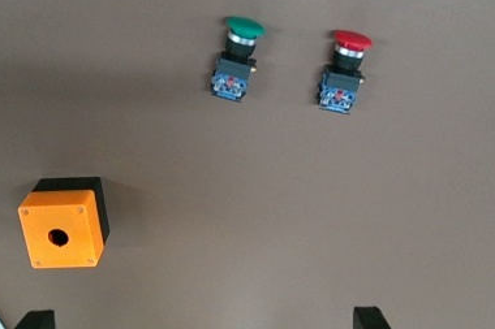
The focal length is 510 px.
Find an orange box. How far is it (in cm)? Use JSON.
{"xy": [63, 219], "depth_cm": 52.6}
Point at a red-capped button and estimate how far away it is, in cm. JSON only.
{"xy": [353, 40], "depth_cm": 48.9}
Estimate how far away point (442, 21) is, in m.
0.504
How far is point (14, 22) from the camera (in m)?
0.508
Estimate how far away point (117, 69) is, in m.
0.526
